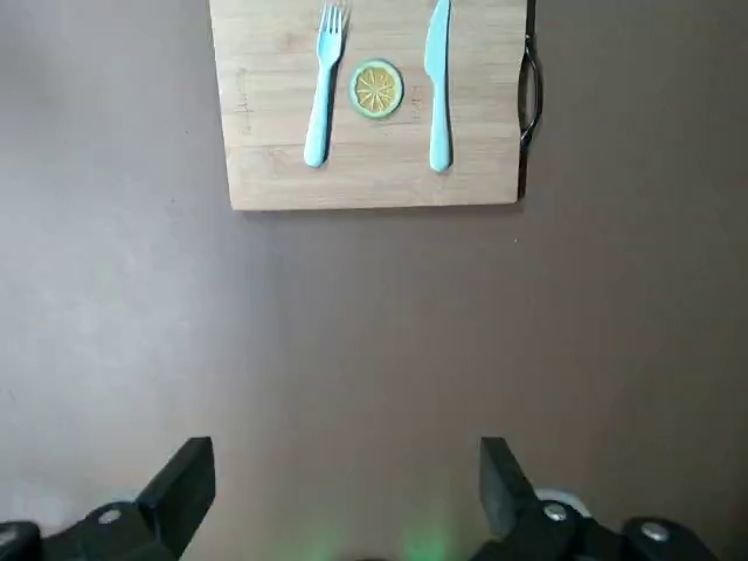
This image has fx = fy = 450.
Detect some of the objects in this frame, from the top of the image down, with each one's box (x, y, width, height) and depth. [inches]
- wooden cutting board: [210, 0, 317, 210]; 19.6 in
- light blue knife: [424, 0, 27, 172]; 19.4 in
- light blue fork: [304, 5, 40, 162]; 19.1 in
- lime slice: [349, 60, 54, 58]; 19.8 in

